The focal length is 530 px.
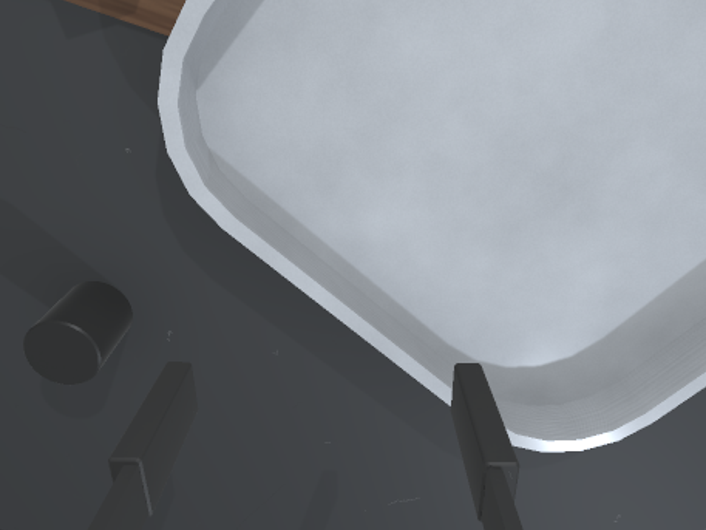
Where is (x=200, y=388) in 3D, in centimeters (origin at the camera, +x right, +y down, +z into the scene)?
(-7.9, 6.3, 27.0)

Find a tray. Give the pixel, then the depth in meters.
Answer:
[481, 173], 0.221 meters

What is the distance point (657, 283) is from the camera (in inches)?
9.55

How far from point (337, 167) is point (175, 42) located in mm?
76

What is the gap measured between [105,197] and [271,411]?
133 mm

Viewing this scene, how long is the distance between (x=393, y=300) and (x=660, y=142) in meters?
0.126

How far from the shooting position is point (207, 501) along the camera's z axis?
0.303 m

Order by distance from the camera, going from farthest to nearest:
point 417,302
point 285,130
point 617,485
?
point 617,485 > point 417,302 > point 285,130

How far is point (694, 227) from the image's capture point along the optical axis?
232 millimetres

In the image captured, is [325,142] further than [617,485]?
No

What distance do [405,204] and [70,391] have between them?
0.196 m

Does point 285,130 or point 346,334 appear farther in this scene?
point 346,334

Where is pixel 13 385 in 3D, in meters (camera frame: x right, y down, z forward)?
(-0.175, 0.062, 0.268)

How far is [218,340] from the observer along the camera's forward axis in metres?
0.258

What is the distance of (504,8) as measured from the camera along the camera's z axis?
19.6cm

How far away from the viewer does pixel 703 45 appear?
0.202 meters

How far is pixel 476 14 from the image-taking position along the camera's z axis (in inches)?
7.73

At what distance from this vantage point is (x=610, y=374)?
263 mm
